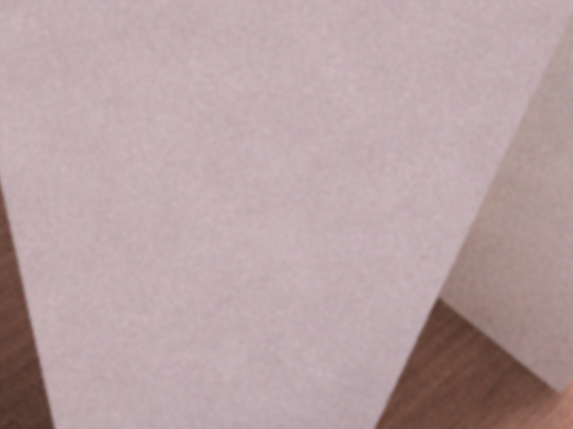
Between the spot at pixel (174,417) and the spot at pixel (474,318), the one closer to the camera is the spot at pixel (174,417).
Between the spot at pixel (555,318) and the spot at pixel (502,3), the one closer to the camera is the spot at pixel (502,3).
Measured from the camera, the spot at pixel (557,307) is 0.734 m away.
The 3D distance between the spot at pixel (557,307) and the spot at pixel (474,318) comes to 0.100 m.
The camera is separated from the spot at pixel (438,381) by 0.793 m.
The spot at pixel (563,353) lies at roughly 0.761 m from the camera.
